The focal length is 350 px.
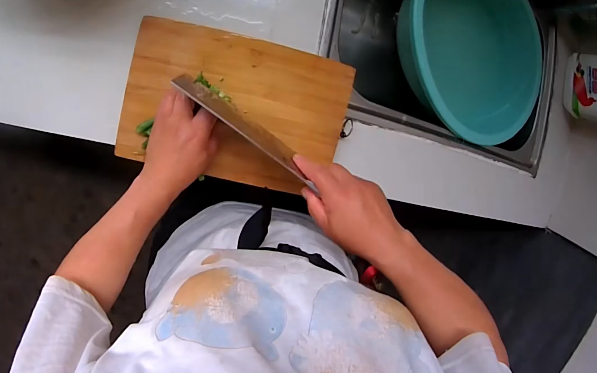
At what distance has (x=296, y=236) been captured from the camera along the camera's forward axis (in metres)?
0.44

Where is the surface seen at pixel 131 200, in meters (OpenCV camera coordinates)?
(-0.189, 0.018, 0.364)

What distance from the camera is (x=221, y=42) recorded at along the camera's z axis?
419mm

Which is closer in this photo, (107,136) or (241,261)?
(241,261)

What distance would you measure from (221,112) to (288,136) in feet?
0.38

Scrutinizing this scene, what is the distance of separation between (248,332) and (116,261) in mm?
203

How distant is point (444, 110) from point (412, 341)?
1.362ft

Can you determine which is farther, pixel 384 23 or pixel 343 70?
pixel 384 23

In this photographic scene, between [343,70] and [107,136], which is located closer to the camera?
[107,136]

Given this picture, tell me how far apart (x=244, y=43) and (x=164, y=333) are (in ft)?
1.20

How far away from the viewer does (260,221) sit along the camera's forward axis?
0.40 meters

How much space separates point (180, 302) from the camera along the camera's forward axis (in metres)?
0.26

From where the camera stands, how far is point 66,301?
261 mm

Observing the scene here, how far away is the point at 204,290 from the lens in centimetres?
26.9

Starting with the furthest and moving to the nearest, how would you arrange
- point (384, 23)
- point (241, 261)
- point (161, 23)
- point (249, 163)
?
1. point (384, 23)
2. point (249, 163)
3. point (161, 23)
4. point (241, 261)

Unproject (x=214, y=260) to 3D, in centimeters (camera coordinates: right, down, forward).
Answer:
(-7.9, 7.2, 32.4)

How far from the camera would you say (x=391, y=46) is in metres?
0.71

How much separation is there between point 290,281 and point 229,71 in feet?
0.92

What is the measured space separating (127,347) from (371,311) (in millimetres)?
205

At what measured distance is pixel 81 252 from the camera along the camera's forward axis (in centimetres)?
33.1

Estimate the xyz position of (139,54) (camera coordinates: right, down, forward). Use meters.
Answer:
(-0.204, -0.175, 0.396)

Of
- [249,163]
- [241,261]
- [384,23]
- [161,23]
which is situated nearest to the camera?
[241,261]

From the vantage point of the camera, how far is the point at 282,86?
0.46 m
